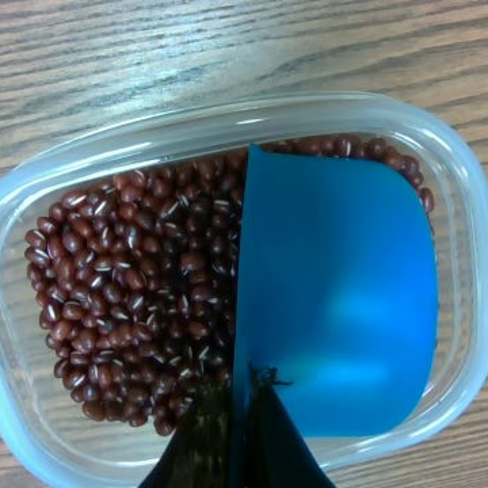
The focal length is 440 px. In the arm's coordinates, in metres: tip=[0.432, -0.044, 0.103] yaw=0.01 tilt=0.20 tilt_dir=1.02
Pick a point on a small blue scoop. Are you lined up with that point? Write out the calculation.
Small blue scoop: at (338, 296)
Going straight down, the gripper lands at: (231, 305)
Gap right in the picture ≈ 0.023 m
Gap up in the picture ≈ 0.018 m
Picture right, in the arm's axes = (cos(yaw), sin(yaw)) = (cos(0.01), sin(0.01)) = (1.000, 0.010)
Picture up, in the arm's axes = (-sin(yaw), cos(yaw)) = (-0.010, 1.000)
Move = gap right * picture right + gap up * picture up = 0.023 * (1.000, 0.010) + 0.018 * (-0.010, 1.000) = (0.023, 0.018) m
Target = tip + move = (0.432, -0.044) + (0.023, 0.018) = (0.455, -0.026) m
Distance to move = sqrt(0.023^2 + 0.018^2) = 0.029 m
Lined up (within 0.02 m)? 0.029 >= 0.02, so no
